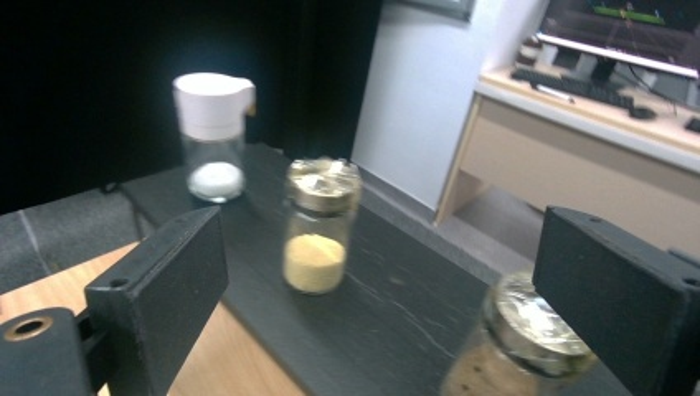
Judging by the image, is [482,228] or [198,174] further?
[482,228]

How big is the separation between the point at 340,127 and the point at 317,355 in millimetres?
1532

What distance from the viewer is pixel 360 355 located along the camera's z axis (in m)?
0.285

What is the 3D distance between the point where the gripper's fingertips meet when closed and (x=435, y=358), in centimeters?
22.9

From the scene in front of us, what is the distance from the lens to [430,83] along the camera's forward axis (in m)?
1.698

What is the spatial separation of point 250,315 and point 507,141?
151.1cm

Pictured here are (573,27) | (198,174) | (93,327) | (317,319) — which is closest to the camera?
(93,327)

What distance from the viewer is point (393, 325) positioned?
314 mm

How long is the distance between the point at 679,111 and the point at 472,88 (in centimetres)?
82.4

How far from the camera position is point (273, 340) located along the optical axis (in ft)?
0.934

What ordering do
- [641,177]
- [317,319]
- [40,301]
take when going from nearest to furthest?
[317,319]
[40,301]
[641,177]

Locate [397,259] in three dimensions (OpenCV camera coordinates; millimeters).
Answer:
(51, 66, 385)

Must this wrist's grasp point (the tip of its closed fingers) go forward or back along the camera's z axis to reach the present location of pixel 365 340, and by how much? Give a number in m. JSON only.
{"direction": "forward", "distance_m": 0.185}

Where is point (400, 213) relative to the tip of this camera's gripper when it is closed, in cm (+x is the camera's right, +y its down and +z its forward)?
(27.1, 7.8, 187.1)

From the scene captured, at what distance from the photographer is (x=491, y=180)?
5.502 ft

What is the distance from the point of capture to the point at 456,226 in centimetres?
195.3

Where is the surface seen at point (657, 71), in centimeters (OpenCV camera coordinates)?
(132.5, -54.5, 153.5)

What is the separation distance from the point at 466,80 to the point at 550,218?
1644mm

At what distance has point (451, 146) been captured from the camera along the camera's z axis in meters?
1.734

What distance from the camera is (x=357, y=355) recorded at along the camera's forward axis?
285mm

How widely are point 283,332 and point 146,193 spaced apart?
0.254 m

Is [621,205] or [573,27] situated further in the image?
[573,27]

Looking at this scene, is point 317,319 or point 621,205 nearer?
point 317,319

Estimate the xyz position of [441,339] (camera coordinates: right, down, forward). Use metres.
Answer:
(0.080, 0.122, 0.311)

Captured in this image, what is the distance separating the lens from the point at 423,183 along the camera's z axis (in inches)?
75.75

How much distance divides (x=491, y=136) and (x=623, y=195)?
54.4cm

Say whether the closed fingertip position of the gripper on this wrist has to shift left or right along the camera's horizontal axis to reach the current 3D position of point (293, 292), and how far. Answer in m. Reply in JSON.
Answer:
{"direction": "left", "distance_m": 0.060}
